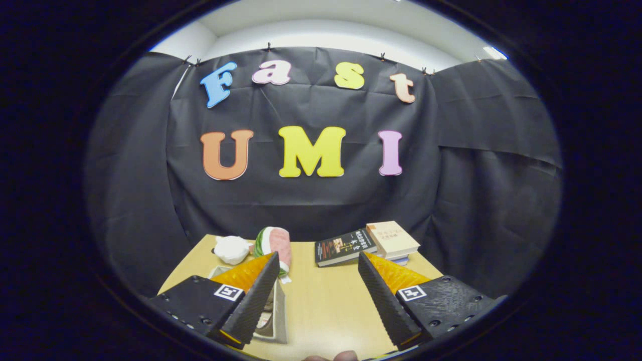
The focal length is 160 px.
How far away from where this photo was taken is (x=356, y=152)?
87.4cm

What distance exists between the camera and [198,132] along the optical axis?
691mm

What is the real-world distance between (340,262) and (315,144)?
2.176ft

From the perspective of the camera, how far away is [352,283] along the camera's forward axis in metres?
0.491

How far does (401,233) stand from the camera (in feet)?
2.117

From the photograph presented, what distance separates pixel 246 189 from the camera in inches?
31.92

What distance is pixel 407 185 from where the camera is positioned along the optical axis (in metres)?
0.965

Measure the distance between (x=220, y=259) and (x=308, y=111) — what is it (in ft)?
3.187

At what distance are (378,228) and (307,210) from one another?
1.321ft

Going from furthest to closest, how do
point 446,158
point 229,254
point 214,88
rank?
point 446,158
point 214,88
point 229,254

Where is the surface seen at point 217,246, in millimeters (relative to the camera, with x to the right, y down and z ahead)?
(-457, 308, 519)

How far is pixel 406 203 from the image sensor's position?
987 millimetres

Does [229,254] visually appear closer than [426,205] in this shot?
Yes

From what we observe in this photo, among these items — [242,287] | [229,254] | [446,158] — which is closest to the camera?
[242,287]

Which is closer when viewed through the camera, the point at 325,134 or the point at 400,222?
the point at 325,134

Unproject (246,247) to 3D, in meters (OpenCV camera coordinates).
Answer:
(-0.344, 0.321, 0.583)

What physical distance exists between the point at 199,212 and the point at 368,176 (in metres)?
1.083

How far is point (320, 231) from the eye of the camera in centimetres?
91.8

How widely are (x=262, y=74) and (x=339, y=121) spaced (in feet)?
1.914

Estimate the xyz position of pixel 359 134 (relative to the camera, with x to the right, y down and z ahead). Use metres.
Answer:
(0.188, -0.312, 0.856)

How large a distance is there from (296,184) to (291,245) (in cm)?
37.6

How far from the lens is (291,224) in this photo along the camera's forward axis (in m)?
0.886

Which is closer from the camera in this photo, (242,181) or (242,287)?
(242,287)
